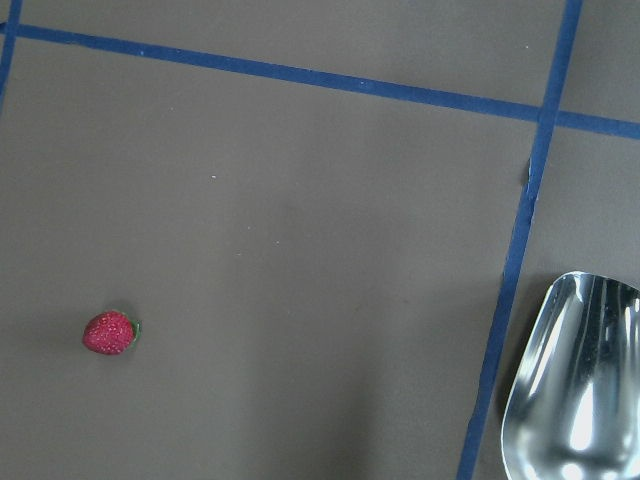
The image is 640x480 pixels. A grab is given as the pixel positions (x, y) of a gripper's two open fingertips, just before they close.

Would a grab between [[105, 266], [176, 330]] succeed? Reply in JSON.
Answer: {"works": false, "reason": "misses"}

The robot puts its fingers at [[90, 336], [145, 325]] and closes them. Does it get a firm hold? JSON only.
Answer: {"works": true}

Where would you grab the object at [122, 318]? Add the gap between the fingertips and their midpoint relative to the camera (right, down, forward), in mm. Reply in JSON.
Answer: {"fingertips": [[81, 300], [151, 362]], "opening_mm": 71, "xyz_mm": [-149, 67, 337]}

